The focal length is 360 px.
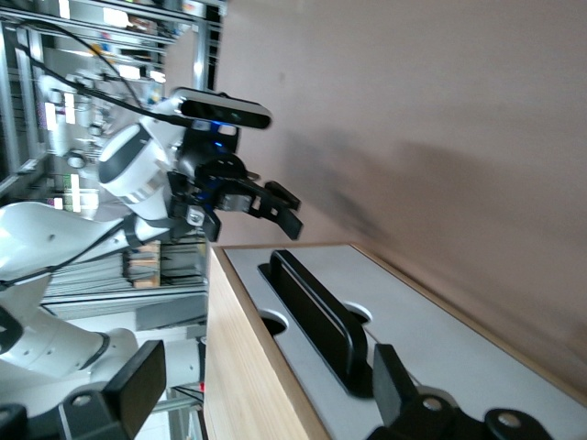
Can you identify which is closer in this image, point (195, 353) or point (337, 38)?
point (337, 38)

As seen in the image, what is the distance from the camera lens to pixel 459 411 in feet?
0.345

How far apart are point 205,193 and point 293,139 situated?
325mm

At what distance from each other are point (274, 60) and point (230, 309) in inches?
25.00

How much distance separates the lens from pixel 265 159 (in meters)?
0.859

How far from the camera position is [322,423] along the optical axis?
0.196 meters

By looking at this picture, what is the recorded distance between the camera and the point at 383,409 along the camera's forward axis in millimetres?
130

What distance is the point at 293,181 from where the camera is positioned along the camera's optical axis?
0.704 m

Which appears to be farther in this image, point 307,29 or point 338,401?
point 307,29

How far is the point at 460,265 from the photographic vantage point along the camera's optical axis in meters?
0.341

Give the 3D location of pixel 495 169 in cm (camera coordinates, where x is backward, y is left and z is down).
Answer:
(-30.7, -17.4, -4.6)

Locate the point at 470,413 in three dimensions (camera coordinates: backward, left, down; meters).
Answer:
(-0.211, -0.105, 0.116)

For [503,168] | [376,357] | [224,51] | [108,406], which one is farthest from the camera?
[224,51]

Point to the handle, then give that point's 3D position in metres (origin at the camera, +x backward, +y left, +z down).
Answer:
(316,312), at (-0.277, -0.016, 0.071)

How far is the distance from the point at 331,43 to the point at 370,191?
0.262 metres

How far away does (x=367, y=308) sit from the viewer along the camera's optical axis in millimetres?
323

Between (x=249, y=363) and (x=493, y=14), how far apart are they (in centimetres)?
36.2

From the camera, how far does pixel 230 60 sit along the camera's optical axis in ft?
3.832
